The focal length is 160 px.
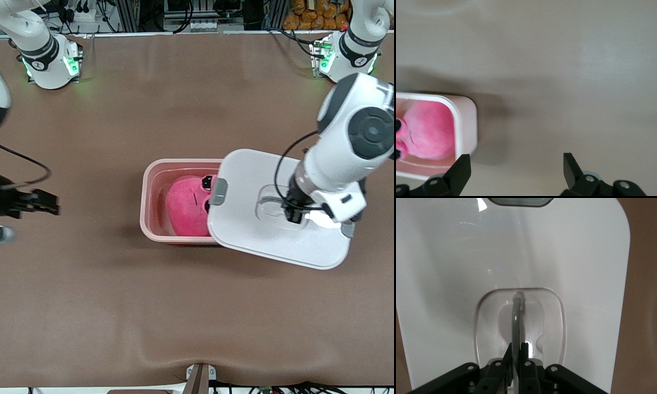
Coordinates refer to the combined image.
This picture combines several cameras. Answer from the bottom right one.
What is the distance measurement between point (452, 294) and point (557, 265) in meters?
0.108

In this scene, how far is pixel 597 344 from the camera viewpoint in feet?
0.577

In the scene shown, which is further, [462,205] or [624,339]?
[624,339]

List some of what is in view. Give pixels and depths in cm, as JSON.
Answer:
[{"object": "thin grey handle", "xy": [516, 320], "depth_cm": 13.5}]

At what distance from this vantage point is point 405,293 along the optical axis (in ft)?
0.476

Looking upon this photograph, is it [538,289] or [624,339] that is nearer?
[538,289]

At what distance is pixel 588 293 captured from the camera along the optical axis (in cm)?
16.3

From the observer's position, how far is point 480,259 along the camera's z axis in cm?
15.2

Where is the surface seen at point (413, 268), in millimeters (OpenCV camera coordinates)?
(-104, -26, 143)

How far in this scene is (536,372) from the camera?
0.358ft

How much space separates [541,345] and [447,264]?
0.124 meters

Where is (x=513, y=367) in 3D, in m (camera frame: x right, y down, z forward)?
(-0.012, 0.059, 0.133)

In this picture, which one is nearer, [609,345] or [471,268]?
[471,268]

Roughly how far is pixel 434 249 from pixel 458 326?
0.252ft

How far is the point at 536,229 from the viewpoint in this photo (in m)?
0.148

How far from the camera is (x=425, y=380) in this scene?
17.9 centimetres

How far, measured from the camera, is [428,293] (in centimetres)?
15.1

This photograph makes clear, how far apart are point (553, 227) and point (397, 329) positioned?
17.8cm
